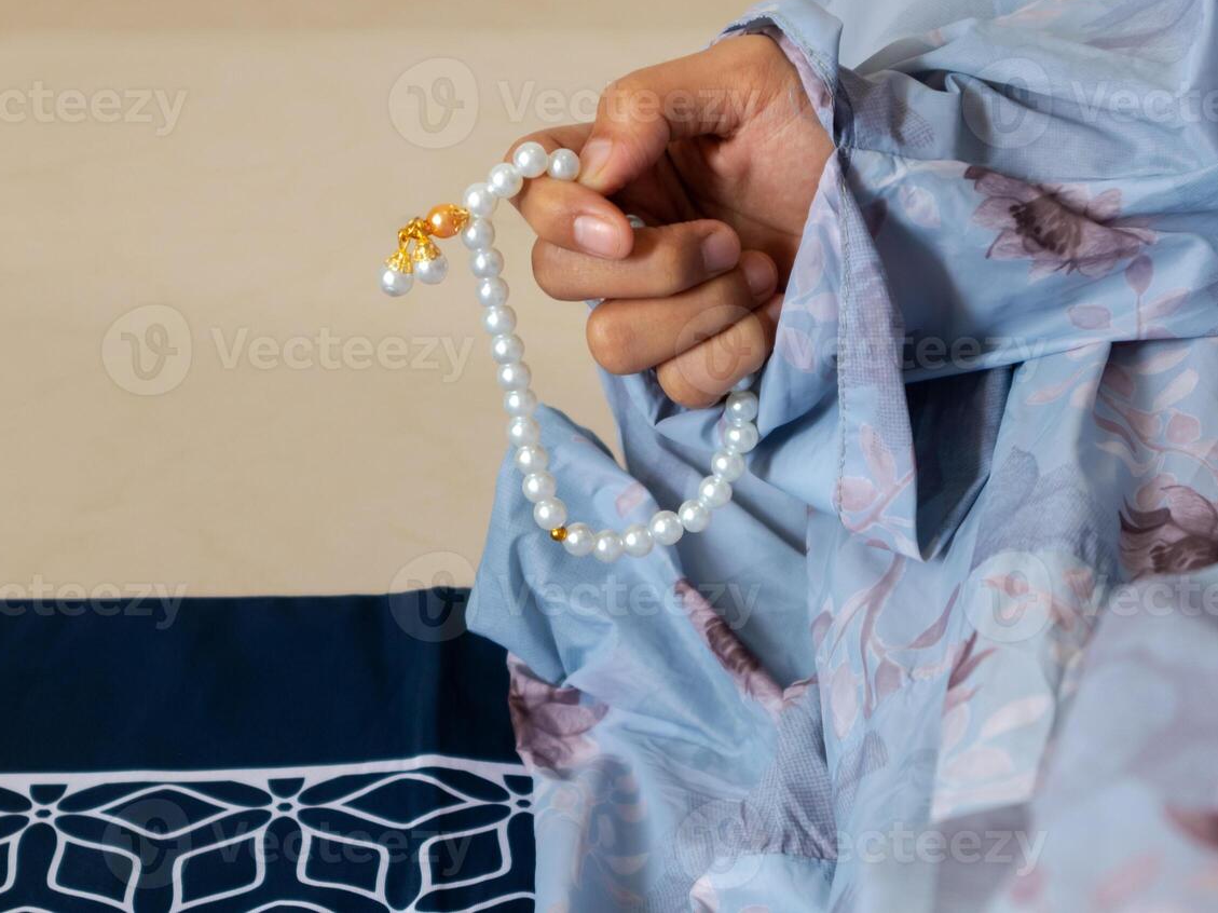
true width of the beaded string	6.6 cm
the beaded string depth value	62.2 cm
